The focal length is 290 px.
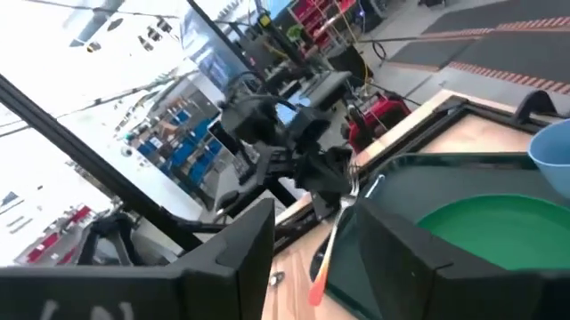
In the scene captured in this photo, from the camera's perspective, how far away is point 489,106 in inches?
23.19

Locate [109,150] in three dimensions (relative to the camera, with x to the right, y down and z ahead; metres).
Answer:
(-2.538, -0.163, 4.065)

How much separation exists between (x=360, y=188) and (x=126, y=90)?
14.241 ft

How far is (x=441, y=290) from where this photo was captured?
0.053 metres

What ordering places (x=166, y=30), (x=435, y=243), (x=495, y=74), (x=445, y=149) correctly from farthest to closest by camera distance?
1. (x=166, y=30)
2. (x=495, y=74)
3. (x=445, y=149)
4. (x=435, y=243)

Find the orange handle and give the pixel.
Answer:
(318,286)

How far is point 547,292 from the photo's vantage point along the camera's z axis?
0.034 meters

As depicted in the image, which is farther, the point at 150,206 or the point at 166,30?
the point at 166,30

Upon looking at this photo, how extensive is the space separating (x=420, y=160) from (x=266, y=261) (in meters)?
0.606

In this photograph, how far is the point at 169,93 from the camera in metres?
4.331

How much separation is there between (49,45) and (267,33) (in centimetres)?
316.4

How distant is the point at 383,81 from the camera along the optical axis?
3737 millimetres

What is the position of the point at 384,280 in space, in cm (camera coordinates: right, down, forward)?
(2.6, 3.3, 7.9)

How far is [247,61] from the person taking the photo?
86.1 cm

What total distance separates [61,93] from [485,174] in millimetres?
4498

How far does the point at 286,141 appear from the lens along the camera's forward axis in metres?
0.460

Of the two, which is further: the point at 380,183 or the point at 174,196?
the point at 174,196

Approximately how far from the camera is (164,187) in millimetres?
4242
